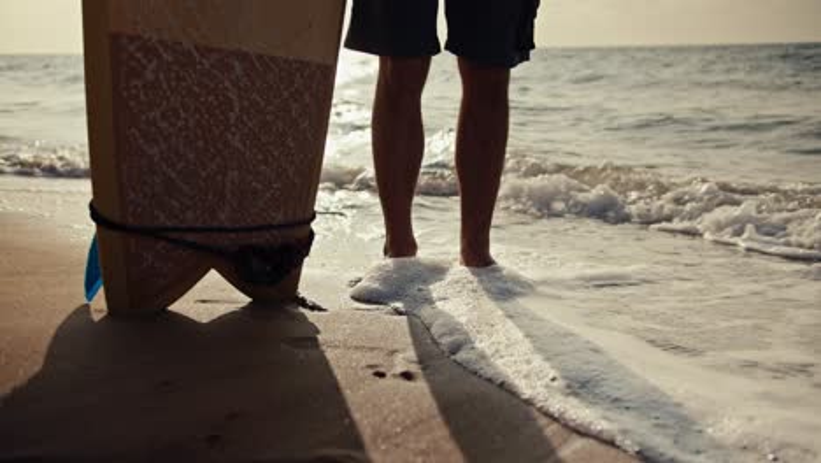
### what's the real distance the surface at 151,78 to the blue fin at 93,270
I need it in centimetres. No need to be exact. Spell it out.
thirty-nine centimetres

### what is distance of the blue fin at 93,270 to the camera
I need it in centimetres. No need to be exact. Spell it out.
two hundred five centimetres

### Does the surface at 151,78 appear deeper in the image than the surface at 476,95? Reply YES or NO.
NO

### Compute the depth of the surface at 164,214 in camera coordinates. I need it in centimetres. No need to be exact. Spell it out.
one hundred ninety-four centimetres

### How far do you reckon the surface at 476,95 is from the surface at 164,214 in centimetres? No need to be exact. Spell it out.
sixty-nine centimetres

